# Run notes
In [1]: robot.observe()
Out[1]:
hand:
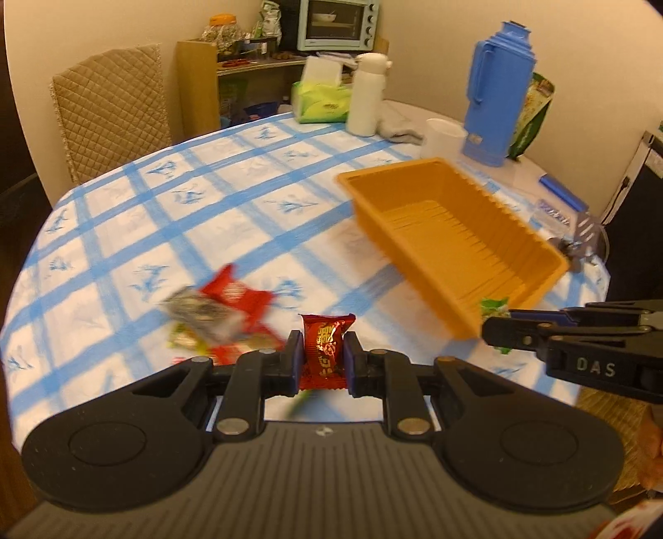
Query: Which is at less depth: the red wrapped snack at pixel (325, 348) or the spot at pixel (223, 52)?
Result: Closer: the red wrapped snack at pixel (325, 348)
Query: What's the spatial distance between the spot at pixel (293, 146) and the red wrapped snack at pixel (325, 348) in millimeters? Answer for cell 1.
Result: Straight line: 517 mm.
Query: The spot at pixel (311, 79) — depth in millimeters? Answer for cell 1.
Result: Somewhere near 622 mm.
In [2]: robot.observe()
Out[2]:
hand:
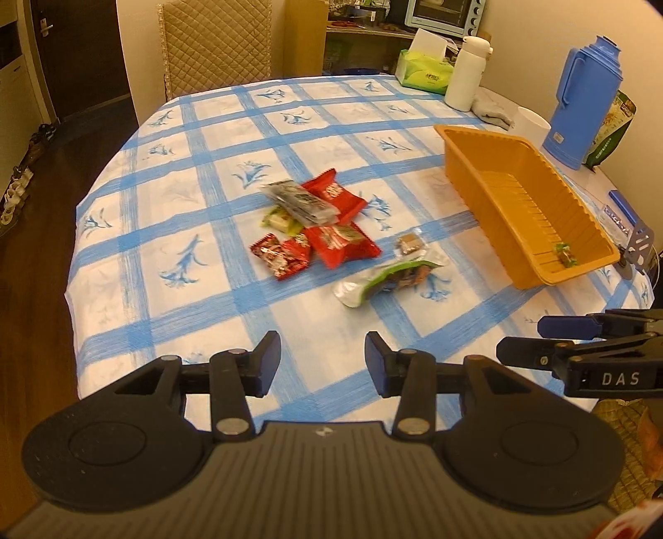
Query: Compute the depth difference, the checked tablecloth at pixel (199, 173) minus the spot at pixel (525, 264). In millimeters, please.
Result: 101 mm more distance.
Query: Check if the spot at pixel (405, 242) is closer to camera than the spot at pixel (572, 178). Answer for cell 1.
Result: Yes.
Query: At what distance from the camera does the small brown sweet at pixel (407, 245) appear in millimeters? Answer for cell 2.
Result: Somewhere near 321 mm.
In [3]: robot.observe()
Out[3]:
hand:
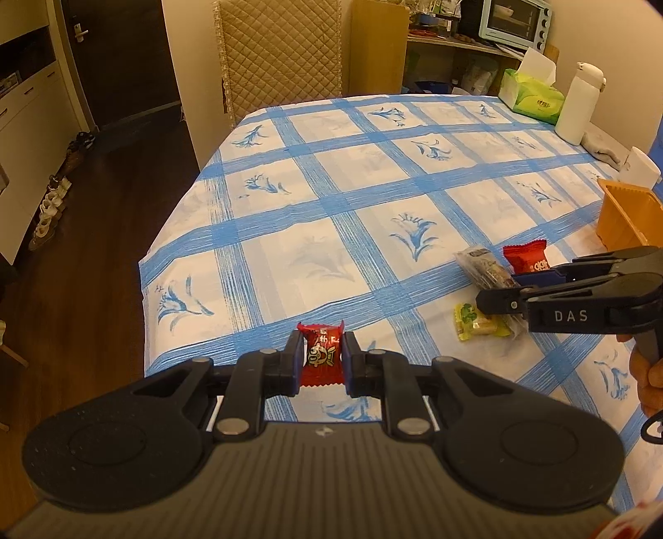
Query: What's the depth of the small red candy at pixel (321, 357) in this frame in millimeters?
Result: I'd say 140 mm.
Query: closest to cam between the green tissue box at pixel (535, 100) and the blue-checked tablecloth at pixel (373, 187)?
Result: Pretty sure it's the blue-checked tablecloth.
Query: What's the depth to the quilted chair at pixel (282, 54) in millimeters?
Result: It's 872 mm away.
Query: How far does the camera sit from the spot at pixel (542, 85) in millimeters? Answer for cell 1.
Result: It's roughly 553 mm from the lens.
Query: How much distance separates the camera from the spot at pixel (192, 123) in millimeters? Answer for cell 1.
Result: Maybe 1160 mm.
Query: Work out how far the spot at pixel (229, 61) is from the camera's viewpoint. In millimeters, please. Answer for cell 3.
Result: 820 mm, roughly.
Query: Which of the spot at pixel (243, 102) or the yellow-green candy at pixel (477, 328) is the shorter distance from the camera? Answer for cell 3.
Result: Should be the yellow-green candy at pixel (477, 328).
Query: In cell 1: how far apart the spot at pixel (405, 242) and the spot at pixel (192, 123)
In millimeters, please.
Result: My estimate is 1219 mm.
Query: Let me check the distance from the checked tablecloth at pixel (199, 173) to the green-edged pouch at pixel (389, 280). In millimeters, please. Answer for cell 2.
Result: roughly 282 mm
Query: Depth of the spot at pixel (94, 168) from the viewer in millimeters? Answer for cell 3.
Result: I'd say 1729 mm.
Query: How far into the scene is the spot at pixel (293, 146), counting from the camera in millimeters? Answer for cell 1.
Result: I'd say 577 mm.
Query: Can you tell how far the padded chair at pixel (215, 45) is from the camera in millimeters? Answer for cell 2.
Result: I'd say 903 mm.
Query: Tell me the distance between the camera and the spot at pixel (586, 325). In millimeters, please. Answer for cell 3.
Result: That's 117 mm.
